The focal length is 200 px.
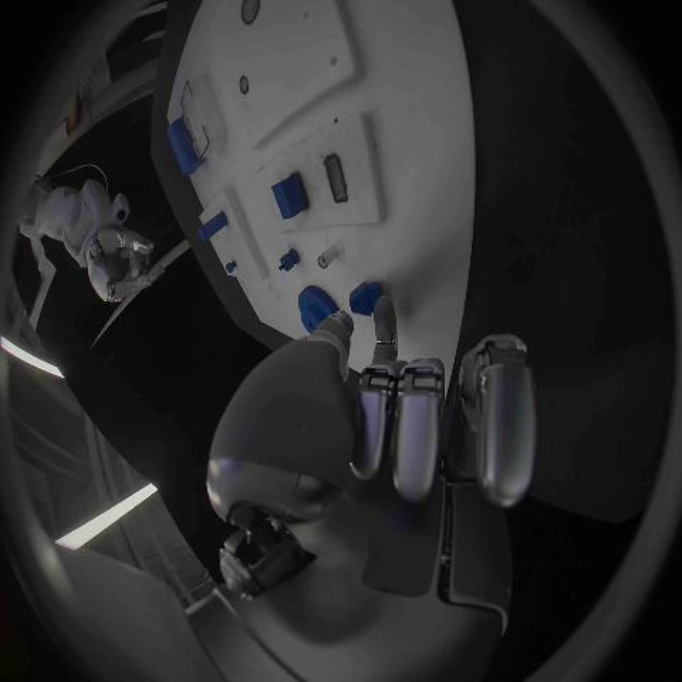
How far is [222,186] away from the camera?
190 mm

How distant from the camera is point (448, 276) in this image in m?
0.11

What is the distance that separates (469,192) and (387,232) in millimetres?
55

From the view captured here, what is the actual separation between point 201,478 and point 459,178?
4.491ft

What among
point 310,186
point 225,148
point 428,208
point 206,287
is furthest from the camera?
point 206,287

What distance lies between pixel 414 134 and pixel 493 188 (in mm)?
45

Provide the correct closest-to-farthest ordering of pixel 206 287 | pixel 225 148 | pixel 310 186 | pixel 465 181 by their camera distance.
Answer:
pixel 465 181, pixel 310 186, pixel 225 148, pixel 206 287

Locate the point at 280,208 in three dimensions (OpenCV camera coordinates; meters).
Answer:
(-0.045, -0.078, 0.122)

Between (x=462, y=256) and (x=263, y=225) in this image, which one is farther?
(x=263, y=225)

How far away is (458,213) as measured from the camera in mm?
83

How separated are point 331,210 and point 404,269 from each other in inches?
2.32

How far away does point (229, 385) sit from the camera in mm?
1086

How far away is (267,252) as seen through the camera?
8.53 inches

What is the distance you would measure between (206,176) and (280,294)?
7.26 inches

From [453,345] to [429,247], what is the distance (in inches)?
2.55

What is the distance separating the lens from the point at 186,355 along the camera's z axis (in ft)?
3.08

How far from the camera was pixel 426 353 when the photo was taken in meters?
0.16

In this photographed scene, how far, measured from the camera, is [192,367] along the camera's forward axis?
95.0 cm

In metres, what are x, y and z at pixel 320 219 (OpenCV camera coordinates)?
(-0.017, -0.073, 0.131)

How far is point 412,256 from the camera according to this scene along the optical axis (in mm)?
115

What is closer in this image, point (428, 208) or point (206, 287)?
point (428, 208)

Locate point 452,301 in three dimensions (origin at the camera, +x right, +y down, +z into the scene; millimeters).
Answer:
(72, -22, 115)

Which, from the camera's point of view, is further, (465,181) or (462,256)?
(462,256)
